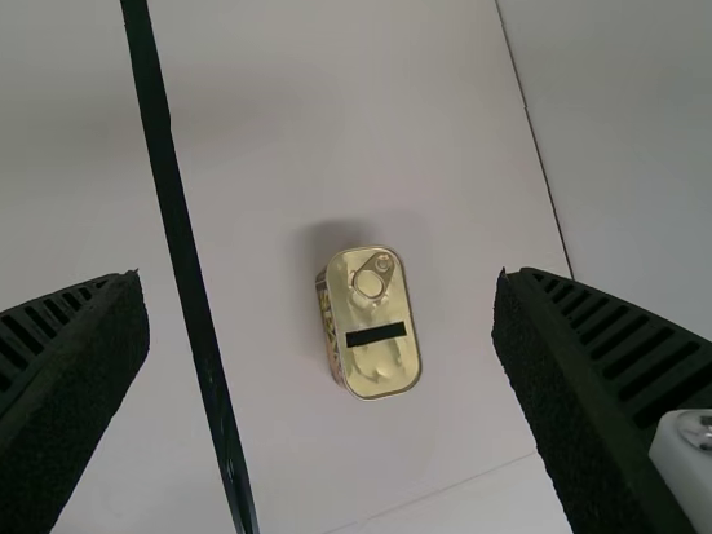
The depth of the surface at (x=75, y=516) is 32.6 cm.
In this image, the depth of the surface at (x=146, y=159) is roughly 36.3 cm.
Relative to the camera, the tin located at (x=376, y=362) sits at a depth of 34.2 cm.
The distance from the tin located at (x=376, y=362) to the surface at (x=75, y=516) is 21.6 cm.
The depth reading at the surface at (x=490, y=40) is 45.1 cm.
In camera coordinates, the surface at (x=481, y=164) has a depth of 43.3 cm.
